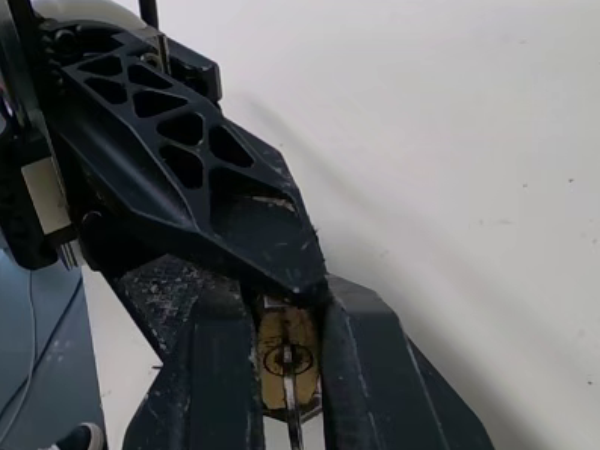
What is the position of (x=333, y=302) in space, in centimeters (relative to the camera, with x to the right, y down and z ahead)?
(0.4, 1.1, 8.2)

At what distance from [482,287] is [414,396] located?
0.148 m

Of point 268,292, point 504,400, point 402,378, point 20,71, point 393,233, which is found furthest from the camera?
point 393,233

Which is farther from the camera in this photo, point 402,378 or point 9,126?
point 9,126

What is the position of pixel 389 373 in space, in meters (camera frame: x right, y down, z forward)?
(0.010, 0.017, 0.070)

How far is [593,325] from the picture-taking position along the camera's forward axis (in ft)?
0.603

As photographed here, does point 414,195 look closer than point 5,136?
No

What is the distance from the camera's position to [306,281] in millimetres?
89

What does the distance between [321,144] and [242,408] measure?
241 millimetres

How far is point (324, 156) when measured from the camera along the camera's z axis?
0.289m

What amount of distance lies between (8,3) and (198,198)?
0.062 metres

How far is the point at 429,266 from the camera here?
222 mm

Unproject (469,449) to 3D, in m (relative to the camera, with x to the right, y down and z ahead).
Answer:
(0.018, 0.024, 0.065)

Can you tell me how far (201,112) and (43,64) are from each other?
4.1 cm

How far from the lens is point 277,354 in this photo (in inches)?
3.44

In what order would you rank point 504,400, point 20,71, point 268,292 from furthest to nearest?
point 504,400 → point 20,71 → point 268,292

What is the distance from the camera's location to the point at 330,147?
0.292 m

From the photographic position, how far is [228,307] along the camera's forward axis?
3.14 inches

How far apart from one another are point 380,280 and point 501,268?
0.042 meters

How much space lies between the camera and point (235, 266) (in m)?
0.091

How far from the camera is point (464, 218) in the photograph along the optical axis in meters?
0.231

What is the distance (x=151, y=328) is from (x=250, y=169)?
0.038m

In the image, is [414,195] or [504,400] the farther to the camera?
[414,195]
